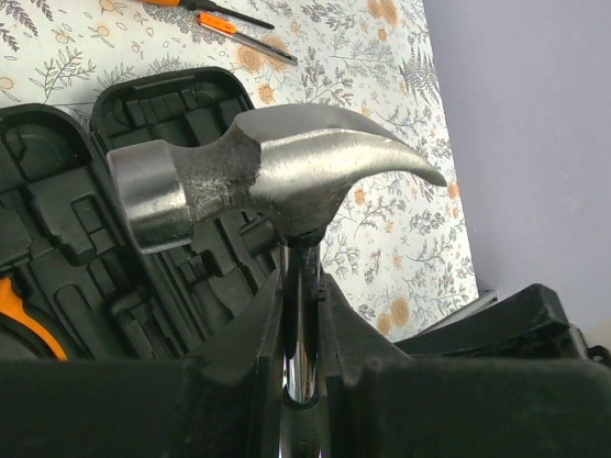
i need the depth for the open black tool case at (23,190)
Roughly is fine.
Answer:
About 27 centimetres
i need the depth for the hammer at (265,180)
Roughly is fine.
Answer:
About 9 centimetres
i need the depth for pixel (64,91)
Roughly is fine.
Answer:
About 31 centimetres
